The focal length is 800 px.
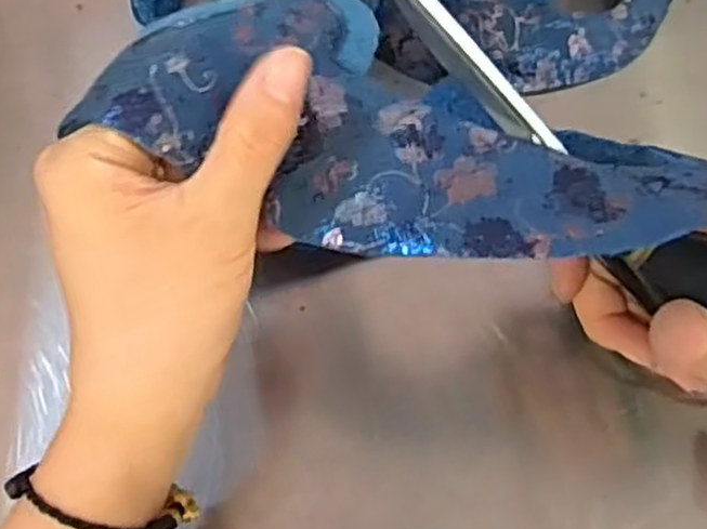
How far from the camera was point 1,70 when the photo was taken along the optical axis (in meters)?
0.41

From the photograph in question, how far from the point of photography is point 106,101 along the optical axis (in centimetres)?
23.8

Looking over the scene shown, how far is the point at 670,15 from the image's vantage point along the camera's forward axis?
42.6cm

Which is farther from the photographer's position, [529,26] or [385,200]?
[529,26]

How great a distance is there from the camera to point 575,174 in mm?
226

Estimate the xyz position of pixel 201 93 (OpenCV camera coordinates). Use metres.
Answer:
(-0.045, -0.051, 0.237)

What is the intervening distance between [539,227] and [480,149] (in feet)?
0.10

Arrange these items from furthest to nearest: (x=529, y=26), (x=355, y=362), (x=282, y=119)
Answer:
(x=355, y=362), (x=529, y=26), (x=282, y=119)

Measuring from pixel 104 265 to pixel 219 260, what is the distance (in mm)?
32

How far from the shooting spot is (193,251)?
0.22 meters

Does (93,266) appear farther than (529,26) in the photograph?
No

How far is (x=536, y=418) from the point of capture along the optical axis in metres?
0.40

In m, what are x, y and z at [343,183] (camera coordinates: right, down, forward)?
(-0.003, -0.024, 0.236)

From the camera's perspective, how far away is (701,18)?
16.67 inches

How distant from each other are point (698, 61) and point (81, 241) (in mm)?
332

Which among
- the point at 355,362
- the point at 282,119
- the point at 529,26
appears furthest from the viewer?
the point at 355,362

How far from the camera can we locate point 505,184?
22.6 cm

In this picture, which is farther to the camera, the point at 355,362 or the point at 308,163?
the point at 355,362

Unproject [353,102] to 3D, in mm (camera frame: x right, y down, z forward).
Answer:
(0, -49, 241)

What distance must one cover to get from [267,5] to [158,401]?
0.12 m

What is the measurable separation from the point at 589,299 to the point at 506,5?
0.17 metres

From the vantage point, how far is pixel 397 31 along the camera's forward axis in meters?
0.40

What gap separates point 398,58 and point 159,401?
0.24 m
